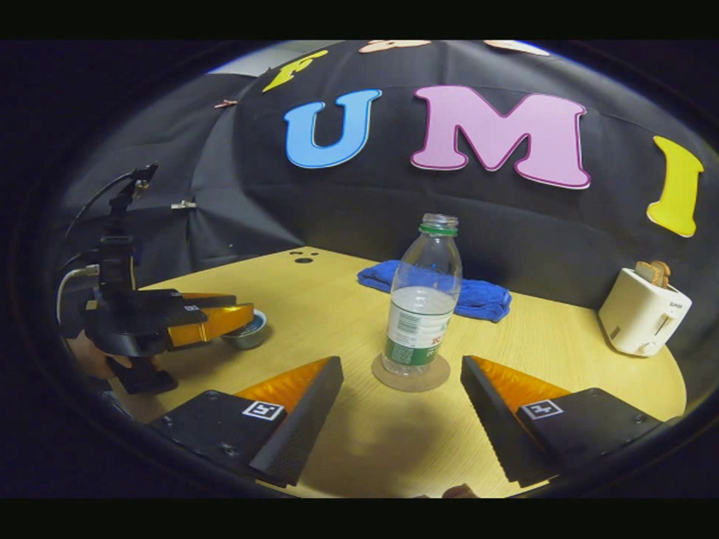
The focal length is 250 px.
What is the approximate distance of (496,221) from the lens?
0.394 m

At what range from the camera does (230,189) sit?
2.307ft

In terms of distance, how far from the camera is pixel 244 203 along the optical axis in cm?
72.3

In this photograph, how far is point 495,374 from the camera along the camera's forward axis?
0.102 meters

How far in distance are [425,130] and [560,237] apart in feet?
1.190

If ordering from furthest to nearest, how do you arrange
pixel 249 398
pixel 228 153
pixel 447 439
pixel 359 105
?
pixel 228 153 → pixel 359 105 → pixel 447 439 → pixel 249 398

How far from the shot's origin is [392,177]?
1.568 feet

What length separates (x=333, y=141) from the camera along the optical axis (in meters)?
0.518

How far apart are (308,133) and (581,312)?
0.827 m

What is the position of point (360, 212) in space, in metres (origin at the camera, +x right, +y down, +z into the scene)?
(0.000, -0.159, 0.570)

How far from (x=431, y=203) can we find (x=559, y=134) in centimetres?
31.8

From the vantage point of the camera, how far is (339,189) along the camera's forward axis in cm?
57.1

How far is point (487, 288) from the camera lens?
16.24 inches

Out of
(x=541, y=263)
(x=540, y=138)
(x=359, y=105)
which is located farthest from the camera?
(x=359, y=105)

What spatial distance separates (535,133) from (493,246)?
27.9 centimetres

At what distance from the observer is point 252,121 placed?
0.619 meters

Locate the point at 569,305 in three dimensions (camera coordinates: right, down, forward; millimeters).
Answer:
(453, 88, 363)

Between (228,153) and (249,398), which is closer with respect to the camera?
(249,398)

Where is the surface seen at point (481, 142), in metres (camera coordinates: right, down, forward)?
(0.213, -0.274, 0.342)

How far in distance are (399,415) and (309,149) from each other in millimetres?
661

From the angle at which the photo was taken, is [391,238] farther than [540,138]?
Yes

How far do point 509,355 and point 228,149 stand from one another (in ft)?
3.433

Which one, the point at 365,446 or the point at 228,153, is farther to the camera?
the point at 228,153
